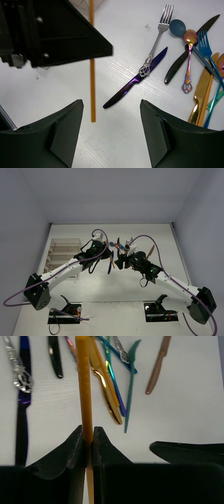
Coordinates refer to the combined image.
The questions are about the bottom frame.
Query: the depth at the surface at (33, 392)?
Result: 292 mm
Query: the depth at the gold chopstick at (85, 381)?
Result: 101 mm
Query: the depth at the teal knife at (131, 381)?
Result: 395 mm
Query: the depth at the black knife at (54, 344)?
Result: 303 mm
